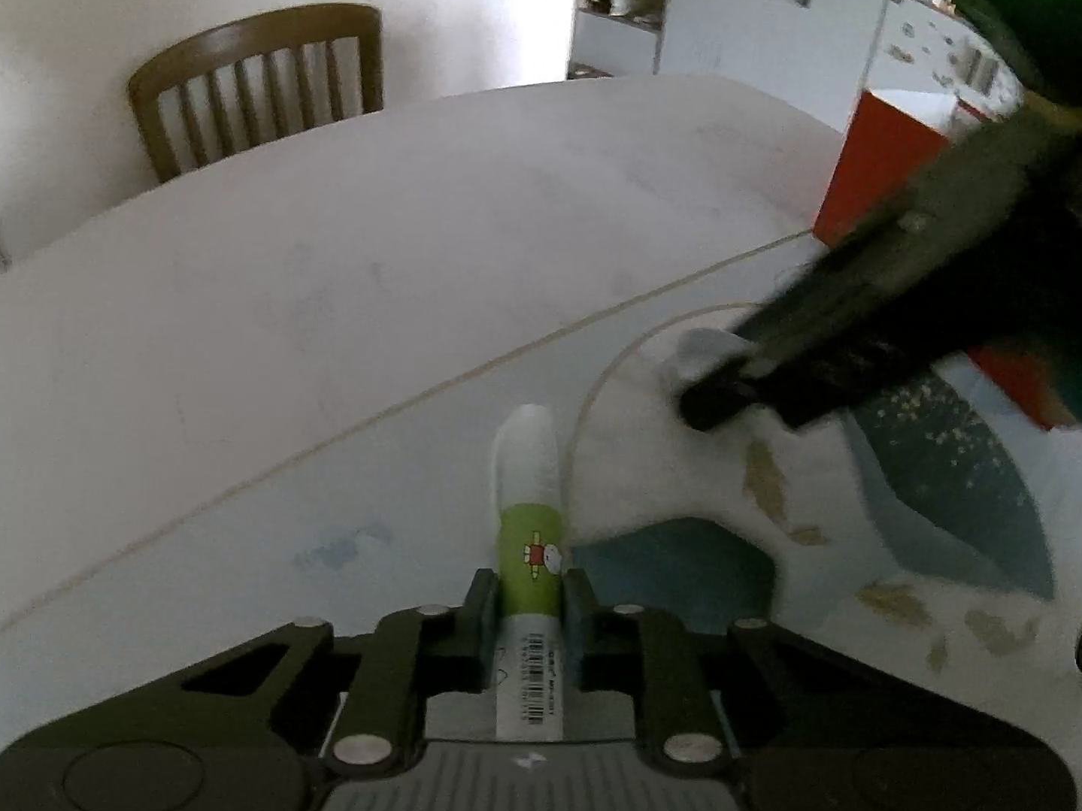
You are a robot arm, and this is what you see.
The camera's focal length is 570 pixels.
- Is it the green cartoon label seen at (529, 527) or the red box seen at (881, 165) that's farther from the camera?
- Looks like the red box.
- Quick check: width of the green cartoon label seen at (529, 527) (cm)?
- About 1.6 centimetres, judging by the image.
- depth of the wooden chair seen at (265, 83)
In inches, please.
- Depth: 28.9 inches.
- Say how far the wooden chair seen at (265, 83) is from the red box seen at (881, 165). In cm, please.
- Estimated: 93.0 centimetres.
